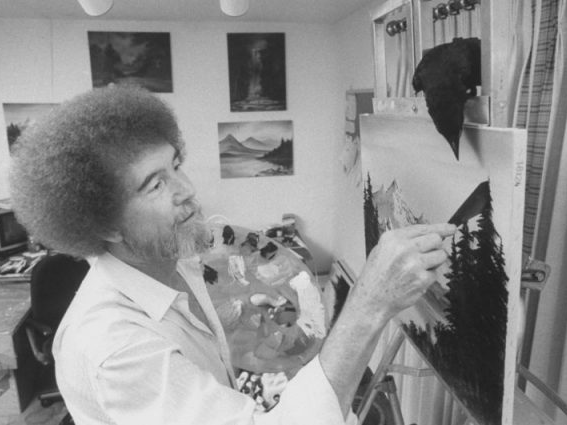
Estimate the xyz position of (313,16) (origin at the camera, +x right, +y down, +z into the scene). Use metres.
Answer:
(0.18, -1.16, 2.62)

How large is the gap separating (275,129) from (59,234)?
2.18 m

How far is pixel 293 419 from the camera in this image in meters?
0.62

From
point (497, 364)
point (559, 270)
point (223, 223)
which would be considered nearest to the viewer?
point (497, 364)

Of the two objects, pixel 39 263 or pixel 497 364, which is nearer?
pixel 497 364

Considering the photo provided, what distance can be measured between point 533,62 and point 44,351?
7.51 feet

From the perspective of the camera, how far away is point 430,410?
162cm

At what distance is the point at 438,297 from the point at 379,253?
0.28 m

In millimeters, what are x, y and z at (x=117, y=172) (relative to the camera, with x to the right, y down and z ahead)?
(-311, -75, 836)

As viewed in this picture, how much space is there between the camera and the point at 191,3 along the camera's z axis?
2265mm

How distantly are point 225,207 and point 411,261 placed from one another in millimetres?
2517

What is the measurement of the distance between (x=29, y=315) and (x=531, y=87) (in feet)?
7.67

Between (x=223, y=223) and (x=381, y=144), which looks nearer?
(x=381, y=144)

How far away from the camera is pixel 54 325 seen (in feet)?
6.84

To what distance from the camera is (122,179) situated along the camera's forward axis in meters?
0.84

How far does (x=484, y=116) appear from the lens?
0.63 metres

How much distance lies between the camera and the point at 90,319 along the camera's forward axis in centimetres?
73

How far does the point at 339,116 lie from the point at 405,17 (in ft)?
6.42

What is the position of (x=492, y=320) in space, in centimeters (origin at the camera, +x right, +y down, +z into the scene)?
(32, 17, 67)

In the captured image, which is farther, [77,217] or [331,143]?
[331,143]

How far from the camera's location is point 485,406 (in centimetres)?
73

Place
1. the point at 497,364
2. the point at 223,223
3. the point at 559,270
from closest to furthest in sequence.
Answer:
1. the point at 497,364
2. the point at 559,270
3. the point at 223,223

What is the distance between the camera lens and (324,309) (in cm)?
185
